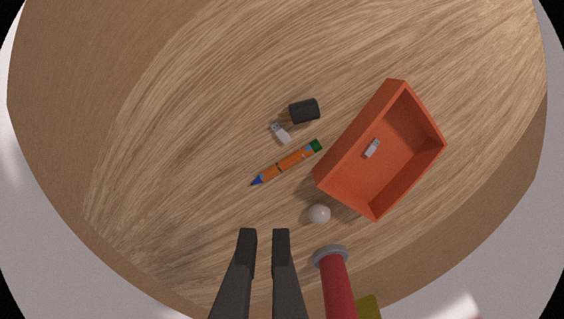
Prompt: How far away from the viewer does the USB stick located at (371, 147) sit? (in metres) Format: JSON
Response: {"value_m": 0.28}

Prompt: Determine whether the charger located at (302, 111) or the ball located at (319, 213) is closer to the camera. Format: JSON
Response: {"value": "charger"}

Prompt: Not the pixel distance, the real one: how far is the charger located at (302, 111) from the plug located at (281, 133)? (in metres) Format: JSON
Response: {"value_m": 0.05}

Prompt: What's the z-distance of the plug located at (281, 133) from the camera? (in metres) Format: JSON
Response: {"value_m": 0.27}

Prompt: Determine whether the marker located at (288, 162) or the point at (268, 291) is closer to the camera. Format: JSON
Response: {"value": "marker located at (288, 162)"}

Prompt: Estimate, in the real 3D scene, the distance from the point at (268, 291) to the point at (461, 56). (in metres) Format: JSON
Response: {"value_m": 0.80}

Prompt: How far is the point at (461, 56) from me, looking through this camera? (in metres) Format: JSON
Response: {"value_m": 0.20}

